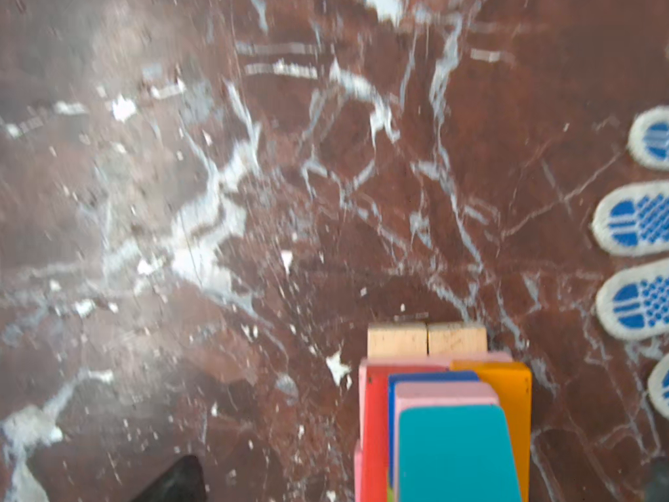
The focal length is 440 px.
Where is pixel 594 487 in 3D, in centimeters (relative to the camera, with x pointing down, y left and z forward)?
(10.0, -11.7, 18.8)

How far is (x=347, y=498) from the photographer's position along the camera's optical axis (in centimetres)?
20.3

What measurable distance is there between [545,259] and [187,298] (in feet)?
0.523

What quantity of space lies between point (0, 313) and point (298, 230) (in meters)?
0.129

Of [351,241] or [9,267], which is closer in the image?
[351,241]

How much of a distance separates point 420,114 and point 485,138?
0.032 metres

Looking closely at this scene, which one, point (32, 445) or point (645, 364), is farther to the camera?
point (32, 445)

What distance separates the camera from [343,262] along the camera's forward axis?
202mm

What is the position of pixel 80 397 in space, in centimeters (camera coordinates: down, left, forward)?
(5.7, 10.5, 21.8)

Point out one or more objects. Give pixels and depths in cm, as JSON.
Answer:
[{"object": "tan bars", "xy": [426, 338], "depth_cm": 18.3}]

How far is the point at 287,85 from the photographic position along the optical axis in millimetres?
204

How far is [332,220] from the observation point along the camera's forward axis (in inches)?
7.96

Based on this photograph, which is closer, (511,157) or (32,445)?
(511,157)

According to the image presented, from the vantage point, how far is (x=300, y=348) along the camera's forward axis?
0.673ft

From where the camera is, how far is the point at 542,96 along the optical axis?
188 mm

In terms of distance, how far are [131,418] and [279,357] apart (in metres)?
0.066

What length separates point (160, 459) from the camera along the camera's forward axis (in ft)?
0.702

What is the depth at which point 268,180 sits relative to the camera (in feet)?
0.675
